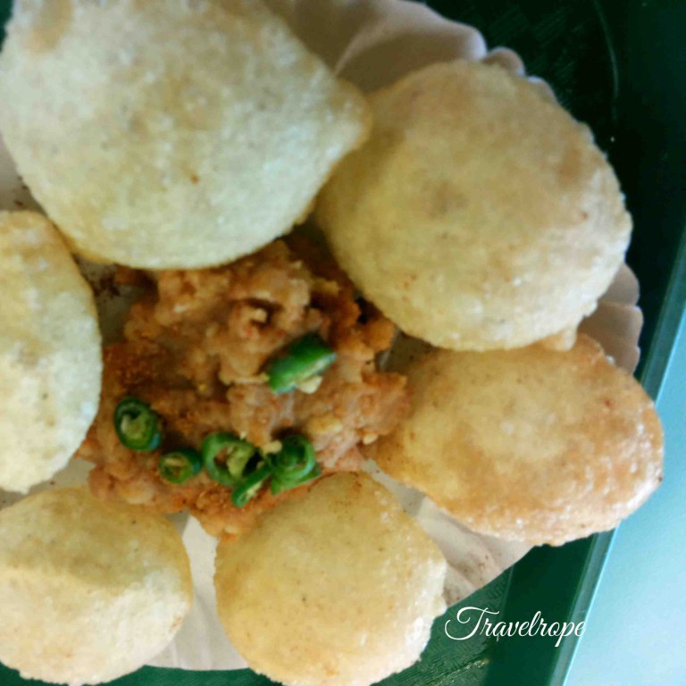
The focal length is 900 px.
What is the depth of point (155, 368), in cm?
17.5
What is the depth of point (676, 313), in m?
0.20
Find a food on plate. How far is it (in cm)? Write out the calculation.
Location: (241, 387)
Endpoints: (90, 474), (376, 310)
Size in pixels = sqrt((376 - 90)^2 + (474 - 310)^2) = 330 px
Real size ≈ 6.2 cm
Depth = focal length * real size / size in pixels = 900 * 6.2 / 330 = 16.9 cm
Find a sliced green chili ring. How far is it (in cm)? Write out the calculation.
Location: (300, 363)
Endpoints: (270, 385), (328, 345)
Size in pixels = sqrt((328 - 270)^2 + (385 - 345)^2) = 70 px
Real size ≈ 1.3 cm
Depth = focal length * real size / size in pixels = 900 * 1.3 / 70 = 16.7 cm
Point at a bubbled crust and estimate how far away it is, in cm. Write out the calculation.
Location: (475, 210)
Endpoints: (363, 146), (605, 287)
Size in pixels = sqrt((605 - 363)^2 + (287 - 146)^2) = 280 px
Real size ≈ 4.6 cm
Depth = focal length * real size / size in pixels = 900 * 4.6 / 280 = 14.8 cm
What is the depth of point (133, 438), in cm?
17.0
